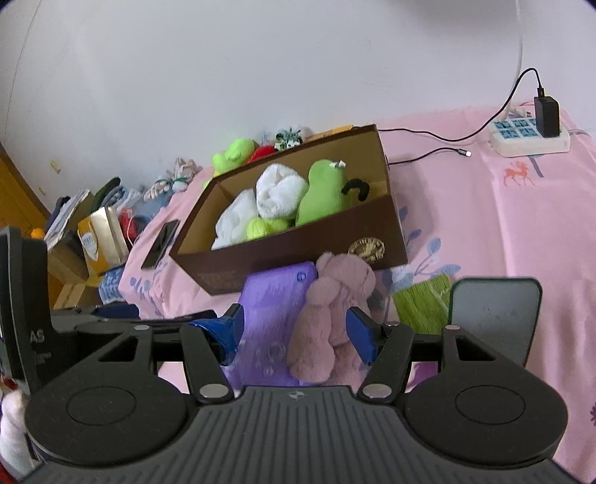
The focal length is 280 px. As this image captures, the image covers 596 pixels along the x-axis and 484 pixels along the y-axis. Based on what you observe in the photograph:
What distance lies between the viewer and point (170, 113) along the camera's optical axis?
74.8 centimetres

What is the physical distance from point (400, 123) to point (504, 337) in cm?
56.8

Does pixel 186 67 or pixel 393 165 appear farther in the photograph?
pixel 186 67

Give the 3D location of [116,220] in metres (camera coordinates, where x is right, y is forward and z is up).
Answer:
(-0.568, 0.725, 0.070)

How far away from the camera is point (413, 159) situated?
1.538 ft

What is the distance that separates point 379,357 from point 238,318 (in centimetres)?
6.6

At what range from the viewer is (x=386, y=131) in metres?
0.583

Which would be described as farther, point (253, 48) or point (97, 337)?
point (253, 48)

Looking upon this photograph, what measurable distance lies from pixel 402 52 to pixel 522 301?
57.0 cm

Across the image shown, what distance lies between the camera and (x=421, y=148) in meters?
0.485

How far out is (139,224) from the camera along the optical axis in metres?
0.817

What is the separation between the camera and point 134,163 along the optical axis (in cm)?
96.3

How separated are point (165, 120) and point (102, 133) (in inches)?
15.60

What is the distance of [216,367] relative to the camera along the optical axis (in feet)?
0.213

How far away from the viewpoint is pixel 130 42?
21.89 inches

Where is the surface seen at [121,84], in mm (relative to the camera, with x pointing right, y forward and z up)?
(-602, 681, 540)

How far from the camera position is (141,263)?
671 millimetres

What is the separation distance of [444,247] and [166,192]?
89.2 centimetres

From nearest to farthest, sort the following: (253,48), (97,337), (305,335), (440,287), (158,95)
(97,337) → (305,335) → (440,287) → (253,48) → (158,95)

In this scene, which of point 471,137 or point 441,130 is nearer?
point 471,137

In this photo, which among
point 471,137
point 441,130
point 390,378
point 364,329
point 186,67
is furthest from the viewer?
point 186,67

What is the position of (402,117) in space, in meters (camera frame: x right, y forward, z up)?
(0.251, 0.591, 0.305)
